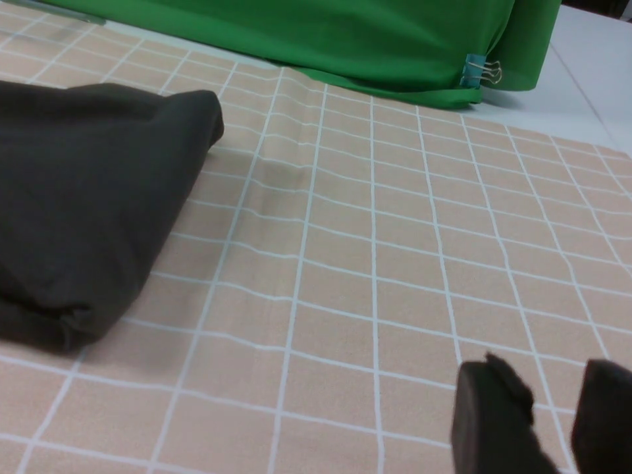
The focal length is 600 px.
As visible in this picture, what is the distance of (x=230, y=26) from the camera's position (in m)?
0.627

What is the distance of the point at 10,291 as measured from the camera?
271 millimetres

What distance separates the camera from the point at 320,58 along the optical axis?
0.638 m

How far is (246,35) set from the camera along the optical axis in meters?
0.629
